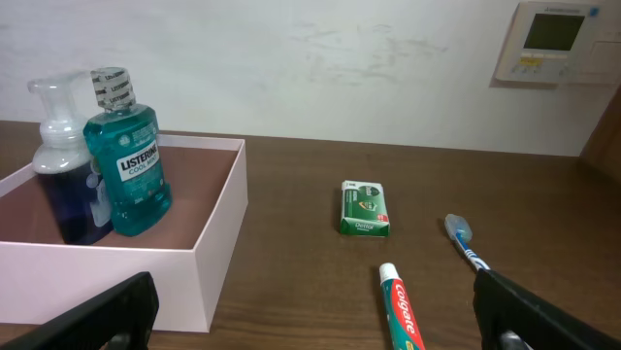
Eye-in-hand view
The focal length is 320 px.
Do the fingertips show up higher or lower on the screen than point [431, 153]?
lower
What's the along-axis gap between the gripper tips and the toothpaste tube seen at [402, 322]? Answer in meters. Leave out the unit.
0.112
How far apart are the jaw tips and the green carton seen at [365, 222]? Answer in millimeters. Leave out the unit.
279
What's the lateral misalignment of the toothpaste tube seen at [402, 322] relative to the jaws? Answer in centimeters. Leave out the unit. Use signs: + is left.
-7.7
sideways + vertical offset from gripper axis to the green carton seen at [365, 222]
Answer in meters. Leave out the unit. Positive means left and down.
(-0.065, 0.131)
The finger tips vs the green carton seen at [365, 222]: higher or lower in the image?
lower
